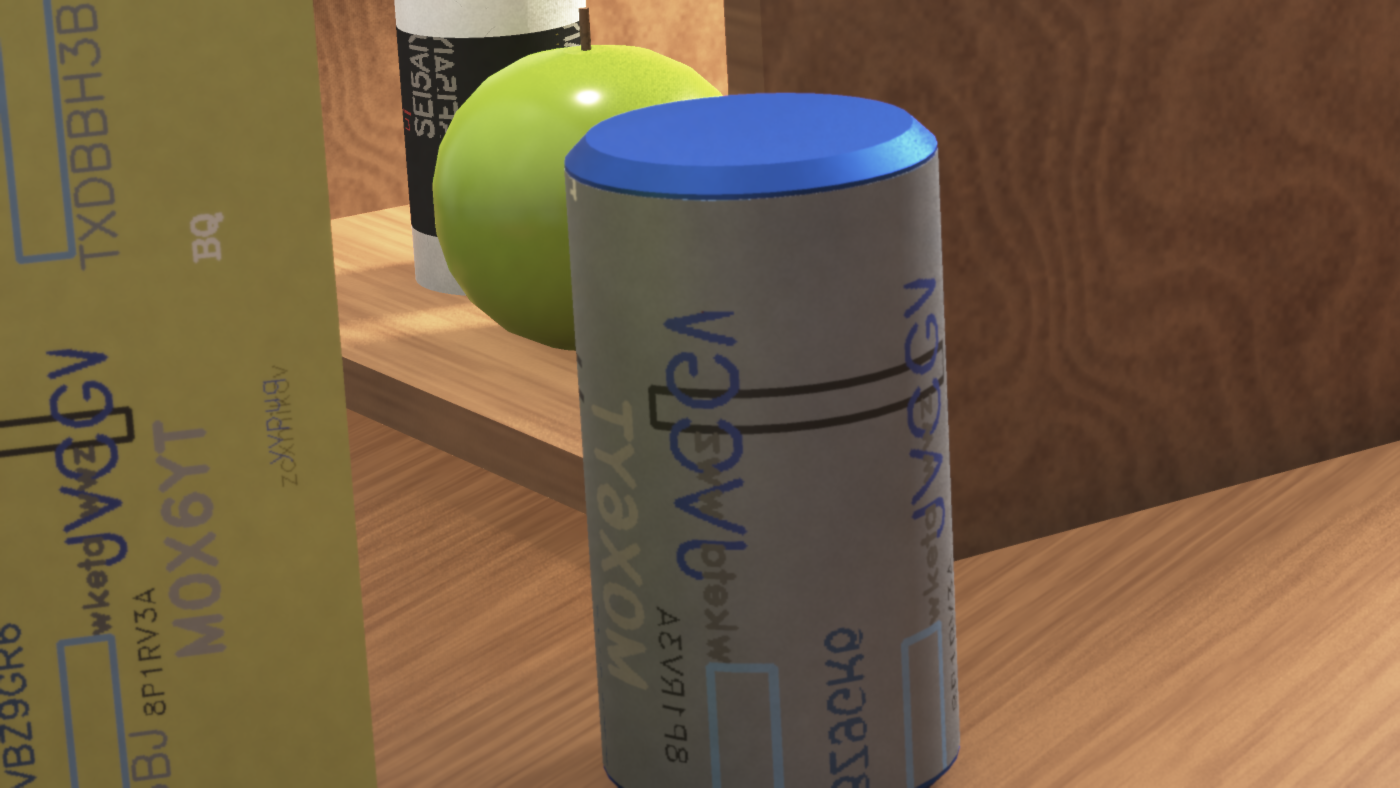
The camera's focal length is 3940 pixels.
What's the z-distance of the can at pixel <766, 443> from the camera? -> The depth is 678 mm.
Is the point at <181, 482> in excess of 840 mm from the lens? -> No.
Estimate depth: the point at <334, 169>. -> 1111 mm.
